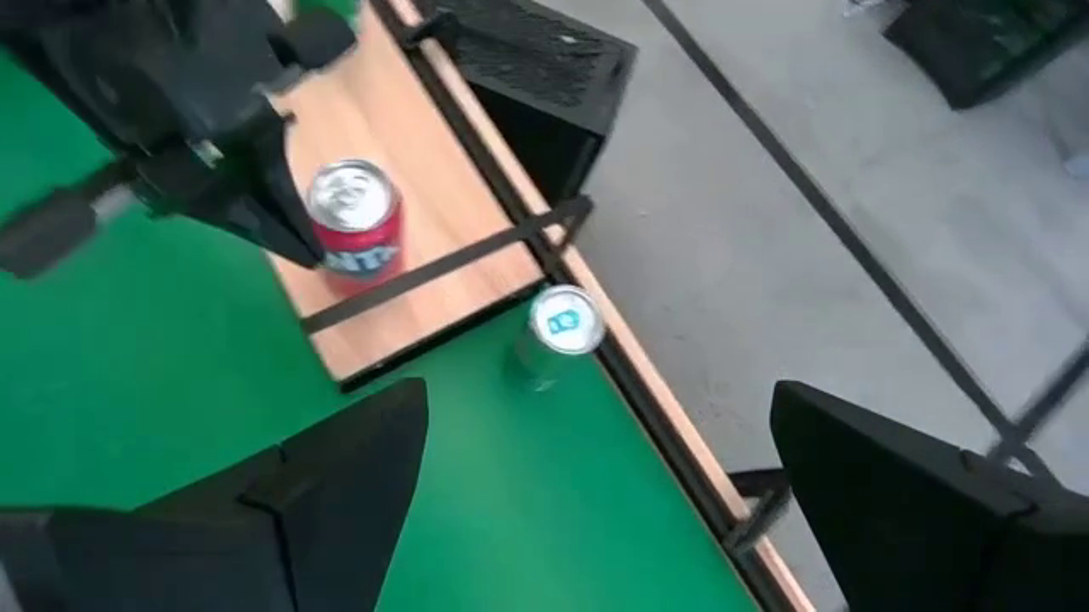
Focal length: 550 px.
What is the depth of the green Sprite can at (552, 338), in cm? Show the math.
Actual size ~ 4.6 cm
Endpoints: (529, 311), (571, 360)
Size in the image = sqrt((571 - 529)**2 + (360 - 311)**2) = 65 px
Depth = focal length * actual size / size in the image = 550 * 4.6 / 65 = 38.9 cm
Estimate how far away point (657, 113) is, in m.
1.780
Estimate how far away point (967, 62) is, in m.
2.051
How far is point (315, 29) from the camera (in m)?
0.272
